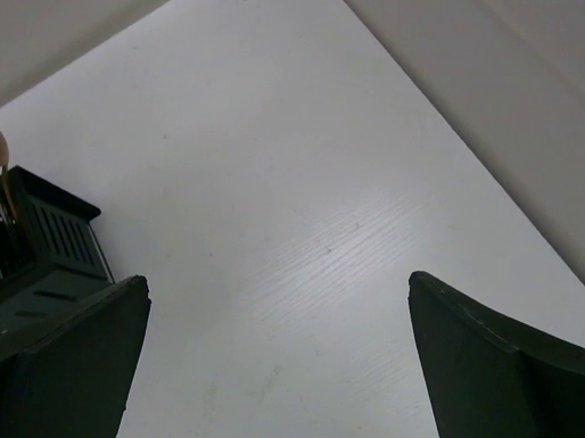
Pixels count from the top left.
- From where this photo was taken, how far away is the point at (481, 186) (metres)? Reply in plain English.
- The camera sees the point at (481, 186) at a depth of 0.446 m.
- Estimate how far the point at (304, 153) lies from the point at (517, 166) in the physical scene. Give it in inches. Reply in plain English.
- The Euclidean distance from the point at (517, 166) to the point at (304, 153) measures 8.3 in.
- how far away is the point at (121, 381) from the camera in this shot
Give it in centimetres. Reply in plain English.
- In camera coordinates, the point at (121, 381) has a depth of 12.4 cm.
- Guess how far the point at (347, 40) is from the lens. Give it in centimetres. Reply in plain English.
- The z-distance from the camera to the point at (347, 40) is 51.6 cm.
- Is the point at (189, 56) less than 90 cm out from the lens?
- yep
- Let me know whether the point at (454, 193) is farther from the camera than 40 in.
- nope
